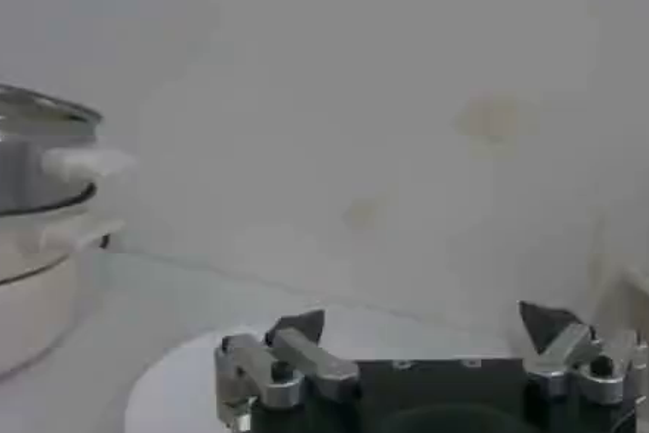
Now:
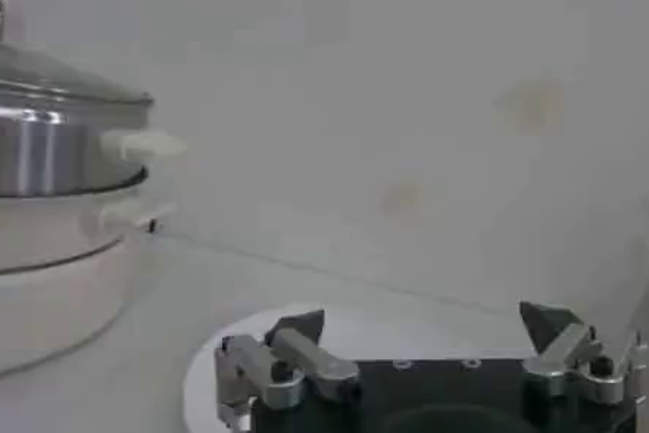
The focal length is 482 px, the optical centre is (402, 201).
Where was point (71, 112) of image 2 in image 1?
[11, 130]
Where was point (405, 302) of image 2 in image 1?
[365, 317]
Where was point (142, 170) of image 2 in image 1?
[88, 186]
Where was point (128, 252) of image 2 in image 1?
[75, 271]
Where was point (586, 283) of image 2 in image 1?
[543, 297]
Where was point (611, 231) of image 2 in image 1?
[567, 246]
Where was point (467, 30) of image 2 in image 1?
[426, 48]
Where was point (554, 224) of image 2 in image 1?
[511, 239]
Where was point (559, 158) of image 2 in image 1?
[517, 174]
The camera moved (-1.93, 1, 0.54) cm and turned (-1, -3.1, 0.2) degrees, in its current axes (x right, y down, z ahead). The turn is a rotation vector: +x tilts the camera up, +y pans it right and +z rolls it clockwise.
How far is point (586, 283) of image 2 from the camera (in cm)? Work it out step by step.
Match in image 1: (543, 297)
Lens distortion: small
Without the rotation = (543, 297) rotated by (1, 3.1, -0.2) degrees = (572, 289)
Disparity in x = 572 − 586 = -14 px
Pixels from centre = 572 − 402 = 170 px
Depth = (focal length × move right − pixels from centre × move ahead) ÷ disparity = (482 × (-1.93) − 170 × 0.54) ÷ (-14) = (-930.26 − 91.8) ÷ (-14) = -1022.06 ÷ (-14) = 73.0 cm
